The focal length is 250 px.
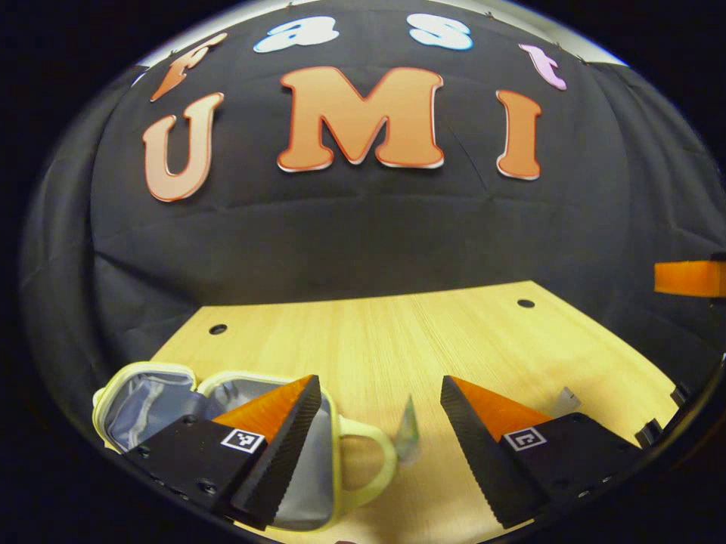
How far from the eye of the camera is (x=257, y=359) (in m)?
0.458

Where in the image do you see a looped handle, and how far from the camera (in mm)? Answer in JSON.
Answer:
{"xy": [373, 453], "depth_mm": 229}

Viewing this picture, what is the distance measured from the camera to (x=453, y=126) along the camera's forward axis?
0.445m

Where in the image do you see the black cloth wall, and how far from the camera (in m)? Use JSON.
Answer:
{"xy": [365, 234], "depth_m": 0.586}

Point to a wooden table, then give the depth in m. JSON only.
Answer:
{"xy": [380, 332], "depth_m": 0.529}

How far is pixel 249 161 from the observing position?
486mm

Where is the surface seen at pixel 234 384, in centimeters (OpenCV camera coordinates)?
(-22.3, 21.5, 32.8)

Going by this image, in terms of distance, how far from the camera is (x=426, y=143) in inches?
18.14

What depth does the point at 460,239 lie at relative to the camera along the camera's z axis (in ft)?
1.987

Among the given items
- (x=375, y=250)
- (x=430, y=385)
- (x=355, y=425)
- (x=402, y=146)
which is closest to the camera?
(x=355, y=425)

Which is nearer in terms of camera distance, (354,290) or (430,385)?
(430,385)

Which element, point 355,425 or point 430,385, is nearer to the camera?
point 355,425

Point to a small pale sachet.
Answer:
(409,438)

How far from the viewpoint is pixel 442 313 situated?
0.575 meters

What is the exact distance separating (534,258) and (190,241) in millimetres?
1056

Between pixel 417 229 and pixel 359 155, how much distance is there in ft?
0.817

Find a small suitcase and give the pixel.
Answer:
(160, 400)

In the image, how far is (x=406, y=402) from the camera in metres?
0.331

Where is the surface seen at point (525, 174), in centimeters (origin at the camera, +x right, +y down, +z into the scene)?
(44.5, -31.1, 50.8)

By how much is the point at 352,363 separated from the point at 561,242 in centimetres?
77.5

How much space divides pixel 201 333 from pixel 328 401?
1.613 ft

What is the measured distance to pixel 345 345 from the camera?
495 mm
